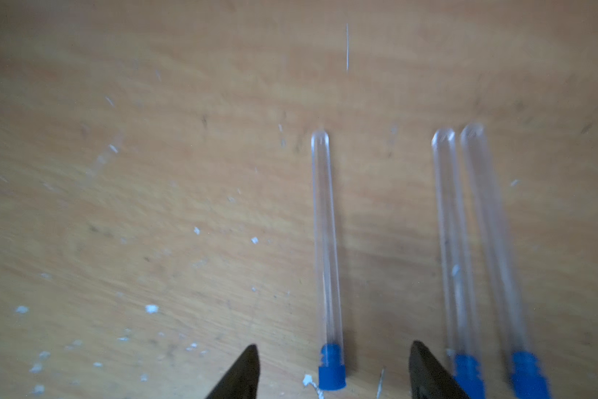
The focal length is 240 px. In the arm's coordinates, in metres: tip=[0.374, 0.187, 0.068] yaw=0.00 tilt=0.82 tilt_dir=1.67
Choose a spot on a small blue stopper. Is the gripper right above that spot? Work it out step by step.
Small blue stopper: pixel (333, 371)
Going straight down, the gripper lands at: (339, 339)
Error right in the image ≈ -0.003 m
Error up in the image ≈ -0.014 m
Image right, in the arm's axes = (cos(yaw), sin(yaw)) = (cos(0.00), sin(0.00)) = (1.000, 0.000)
Image up, in the arm's axes = (-sin(yaw), cos(yaw)) = (0.000, 1.000)
Move = error right × image right + error up × image up = -0.003 × (1.000, 0.000) + (-0.014) × (0.000, 1.000) = (-0.003, -0.014) m
Goal = tip + move = (0.374, 0.187) + (-0.003, -0.014) = (0.371, 0.173) m
Length of the move = √((-0.003)² + (-0.014)²) = 0.014 m
Lined up (within 0.02 m)? 0.014 < 0.02, so yes
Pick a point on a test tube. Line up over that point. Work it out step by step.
Test tube: pixel (529, 383)
Going straight down, the gripper lands at: (339, 339)
Error right in the image ≈ 0.099 m
Error up in the image ≈ -0.016 m
Image right, in the arm's axes = (cos(yaw), sin(yaw)) = (cos(0.00), sin(0.00)) = (1.000, 0.000)
Image up, in the arm's axes = (-sin(yaw), cos(yaw)) = (0.000, 1.000)
Move = error right × image right + error up × image up = 0.099 × (1.000, 0.000) + (-0.016) × (0.000, 1.000) = (0.099, -0.016) m
Goal = tip + move = (0.374, 0.187) + (0.099, -0.016) = (0.473, 0.171) m
Length of the move = √(0.099² + (-0.016)²) = 0.100 m
Lined up to begin with (within 0.02 m)? 0.100 ≥ 0.02, so no
